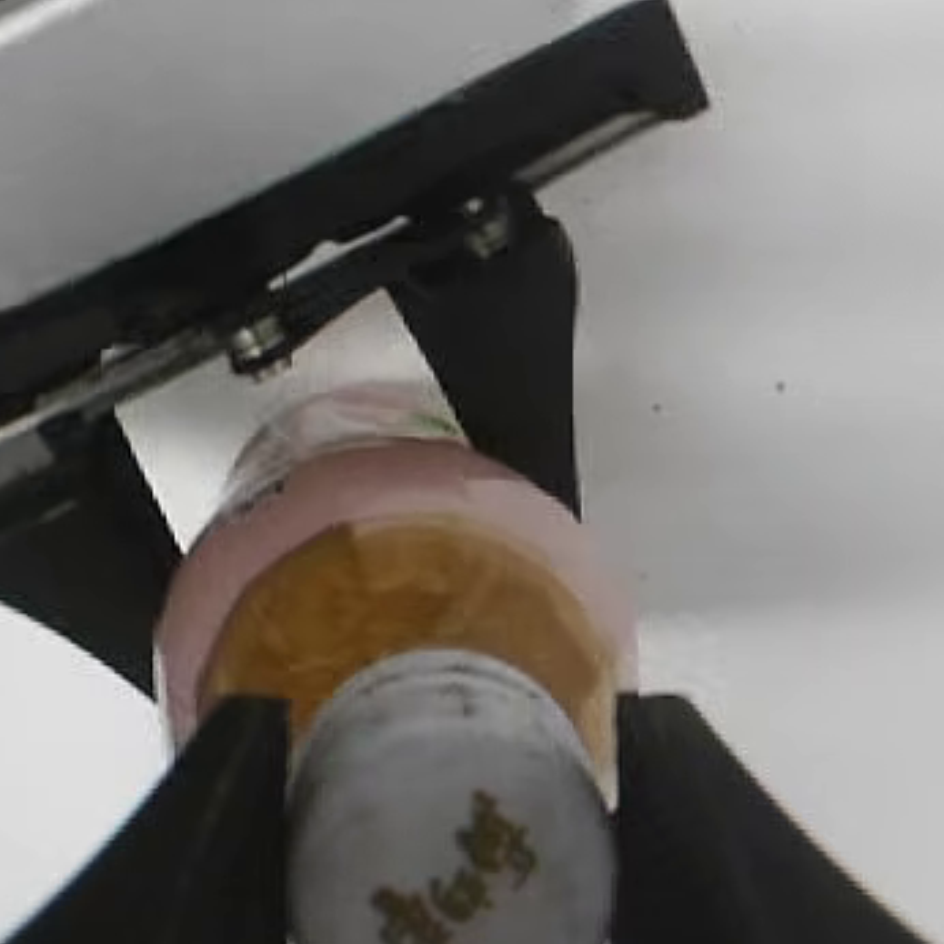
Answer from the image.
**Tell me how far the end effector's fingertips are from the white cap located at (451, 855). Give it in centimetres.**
2.0

